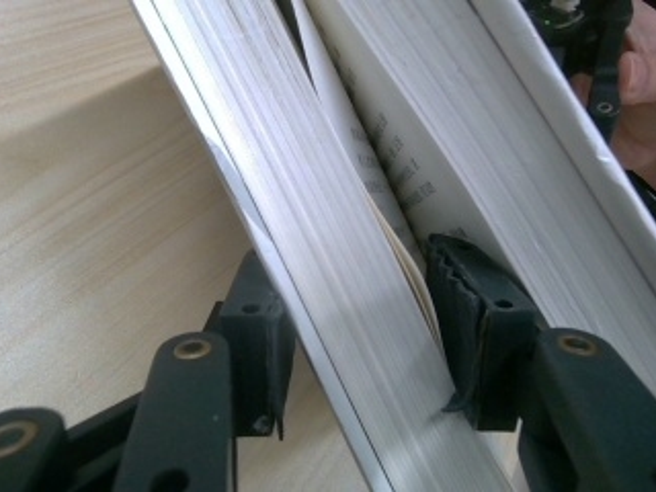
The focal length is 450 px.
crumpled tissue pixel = Not in frame
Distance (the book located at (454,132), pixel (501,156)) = 1 cm
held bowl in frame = False
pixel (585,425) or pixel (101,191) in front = Pixel (585,425)
